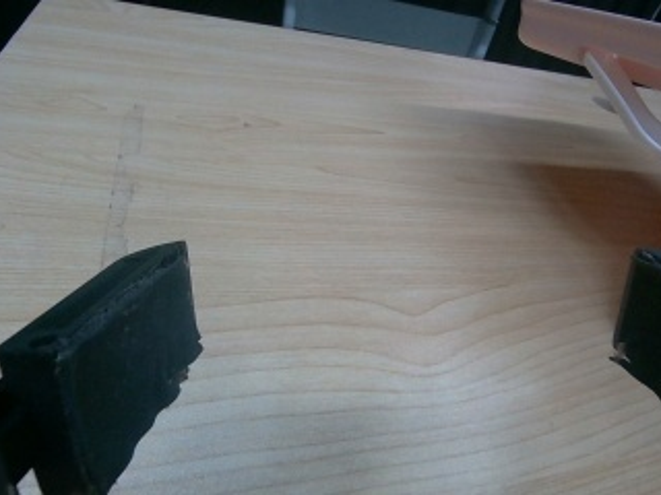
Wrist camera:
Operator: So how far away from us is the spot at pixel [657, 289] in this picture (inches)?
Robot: 3.0
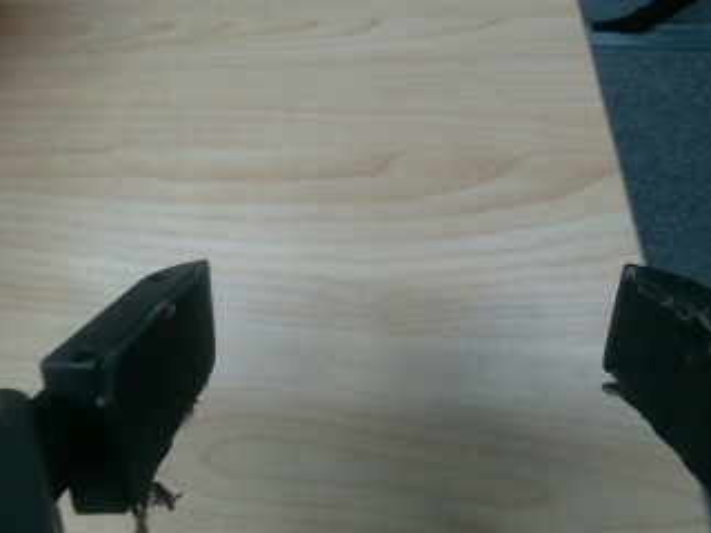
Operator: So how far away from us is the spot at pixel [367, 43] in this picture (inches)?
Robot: 9.9
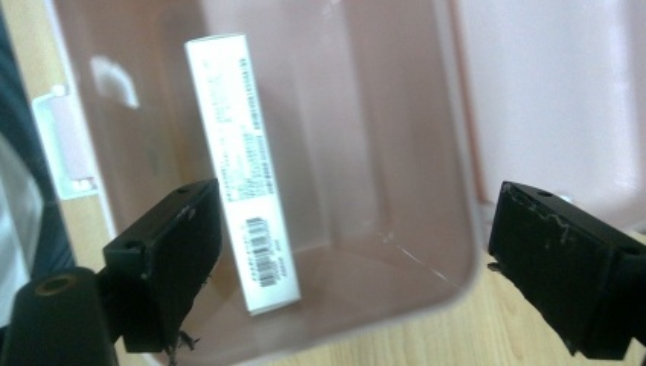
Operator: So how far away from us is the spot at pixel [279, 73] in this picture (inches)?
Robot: 10.0
